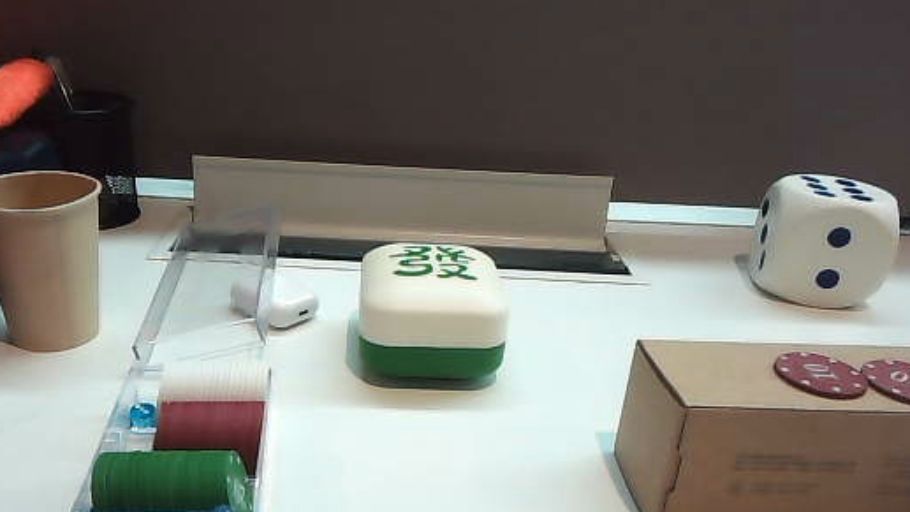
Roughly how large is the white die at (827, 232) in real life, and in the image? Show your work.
True size ≈ 10.0 cm
Edges: (812, 306), (838, 178)
Apparent size = sqrt((838 - 812)^2 + (306 - 178)^2) = 131 px
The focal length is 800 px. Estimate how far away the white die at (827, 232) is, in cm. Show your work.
Distance from the camera = focal length * true size / apparent size = 800 * 10.0 / 131 = 61.1 cm
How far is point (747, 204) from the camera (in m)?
0.748
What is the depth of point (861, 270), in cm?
58.1
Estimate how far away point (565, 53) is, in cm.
68.3
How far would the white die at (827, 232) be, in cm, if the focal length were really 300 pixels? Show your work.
Distance from the camera = focal length * true size / apparent size = 300 * 10.0 / 131 = 22.9 cm
